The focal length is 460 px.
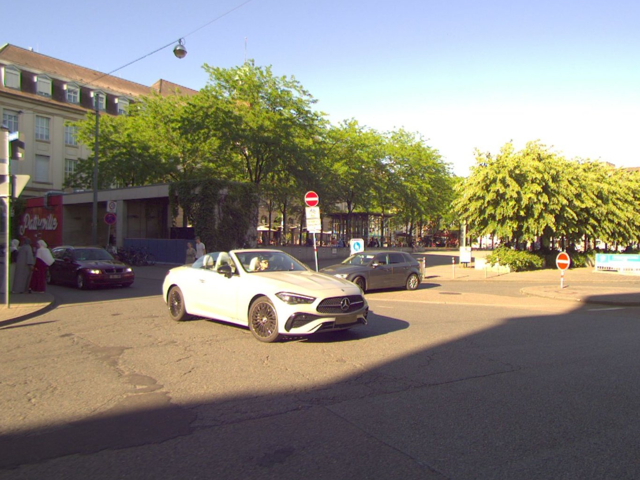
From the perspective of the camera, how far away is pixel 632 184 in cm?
3450

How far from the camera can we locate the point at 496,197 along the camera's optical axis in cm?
2599

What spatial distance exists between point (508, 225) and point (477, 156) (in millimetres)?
4430

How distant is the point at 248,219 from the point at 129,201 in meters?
10.1

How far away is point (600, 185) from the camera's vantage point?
3315 cm

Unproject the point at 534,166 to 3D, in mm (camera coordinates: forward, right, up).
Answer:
(26103, 11992, 3979)

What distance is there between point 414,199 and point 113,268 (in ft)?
156

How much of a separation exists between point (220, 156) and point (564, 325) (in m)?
33.4

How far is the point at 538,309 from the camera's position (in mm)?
11355

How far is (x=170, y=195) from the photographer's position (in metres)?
28.2

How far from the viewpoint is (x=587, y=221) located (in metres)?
33.5

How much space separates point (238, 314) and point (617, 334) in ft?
21.0

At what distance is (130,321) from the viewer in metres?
8.81

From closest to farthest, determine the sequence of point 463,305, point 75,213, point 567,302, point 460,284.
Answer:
point 463,305
point 567,302
point 460,284
point 75,213

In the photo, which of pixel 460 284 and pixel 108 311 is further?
pixel 460 284

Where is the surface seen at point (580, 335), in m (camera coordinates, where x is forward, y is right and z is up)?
(7.74, 4.33, -1.52)

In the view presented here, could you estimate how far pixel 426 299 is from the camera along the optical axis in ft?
44.1

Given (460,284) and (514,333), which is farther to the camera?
(460,284)

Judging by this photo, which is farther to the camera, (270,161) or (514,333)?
(270,161)

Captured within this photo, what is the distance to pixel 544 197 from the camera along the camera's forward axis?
83.3ft

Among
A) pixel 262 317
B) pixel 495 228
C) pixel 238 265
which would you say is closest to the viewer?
pixel 262 317

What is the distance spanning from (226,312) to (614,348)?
5.82m

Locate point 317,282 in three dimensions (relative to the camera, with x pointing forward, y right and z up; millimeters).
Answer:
(6981, -47, -628)
